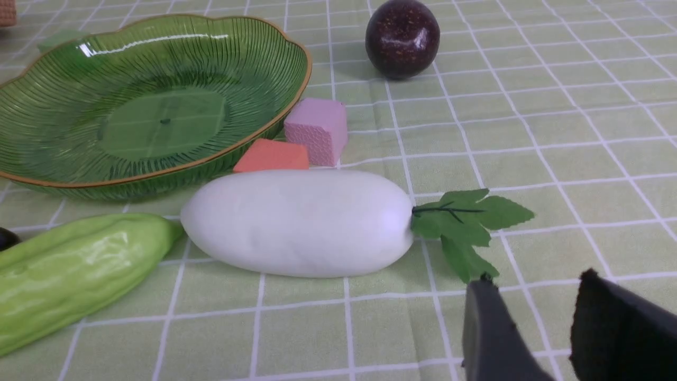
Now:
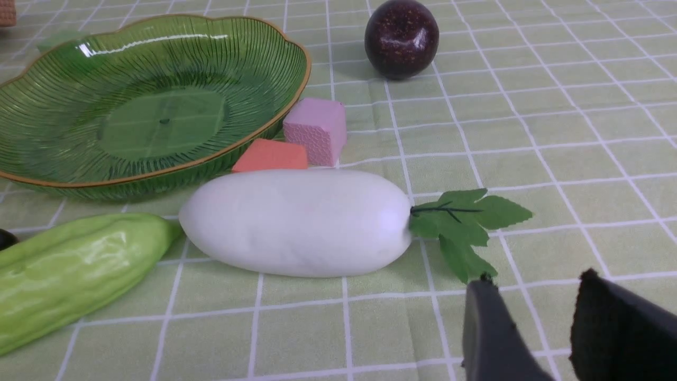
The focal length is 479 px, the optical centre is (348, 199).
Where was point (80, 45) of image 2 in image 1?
[81, 45]
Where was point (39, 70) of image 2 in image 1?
[39, 70]
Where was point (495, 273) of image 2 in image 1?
[496, 273]
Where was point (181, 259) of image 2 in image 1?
[182, 259]
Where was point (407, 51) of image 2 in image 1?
[408, 50]
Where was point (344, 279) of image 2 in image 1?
[345, 279]
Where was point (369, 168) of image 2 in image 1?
[370, 168]
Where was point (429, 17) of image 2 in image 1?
[430, 17]
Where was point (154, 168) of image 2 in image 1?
[155, 168]
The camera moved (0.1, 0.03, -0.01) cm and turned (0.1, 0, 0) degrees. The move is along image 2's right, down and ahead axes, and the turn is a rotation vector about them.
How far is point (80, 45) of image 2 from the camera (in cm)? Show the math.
Same point in image 1: (81, 45)
Lens distortion: small
With the camera's turn undone = (81, 45) rotated by (-0.1, 0, 0) degrees = (81, 46)
Parallax in x = 81 - 80 = 1 px, too small to triangulate
Depth by eye: about 43.2 cm
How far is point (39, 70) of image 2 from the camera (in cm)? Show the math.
Same point in image 1: (39, 70)
Lens distortion: small
With the camera's turn undone = (39, 70) rotated by (-0.1, 0, 0) degrees = (39, 71)
Parallax in y = 71 - 70 = 1 px, too small to triangulate
Depth by eye: about 40.5 cm
